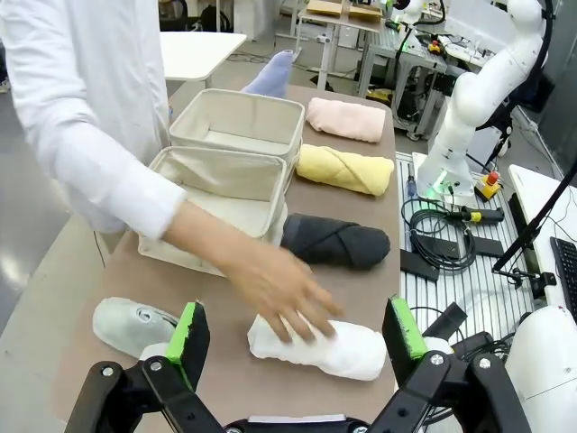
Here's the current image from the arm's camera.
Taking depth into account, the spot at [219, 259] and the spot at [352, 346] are 0.245 m apart.
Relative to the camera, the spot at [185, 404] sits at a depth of 0.079 m.
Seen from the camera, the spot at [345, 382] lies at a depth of 0.501 m.
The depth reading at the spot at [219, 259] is 0.408 m.
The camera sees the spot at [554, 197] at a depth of 0.540 m.
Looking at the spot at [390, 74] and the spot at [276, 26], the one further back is the spot at [276, 26].
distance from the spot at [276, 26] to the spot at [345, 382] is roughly 4.720 m
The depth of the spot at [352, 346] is 0.473 m.
